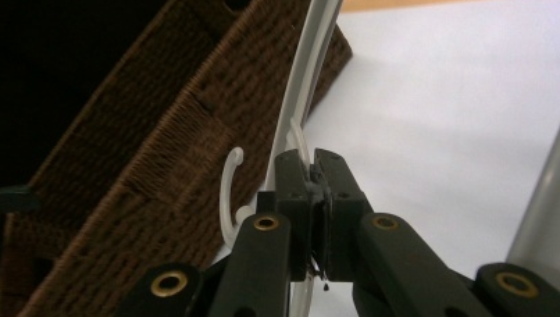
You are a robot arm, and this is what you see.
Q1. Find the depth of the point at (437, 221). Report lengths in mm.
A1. ~192 millimetres

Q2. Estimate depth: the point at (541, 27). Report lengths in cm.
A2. ~21.2 centimetres

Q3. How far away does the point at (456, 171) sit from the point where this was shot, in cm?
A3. ~19.9 centimetres

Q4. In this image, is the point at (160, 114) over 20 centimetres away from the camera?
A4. Yes

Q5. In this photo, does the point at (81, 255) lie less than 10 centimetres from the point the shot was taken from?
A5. No

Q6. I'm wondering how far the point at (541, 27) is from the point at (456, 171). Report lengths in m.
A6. ~0.123 metres

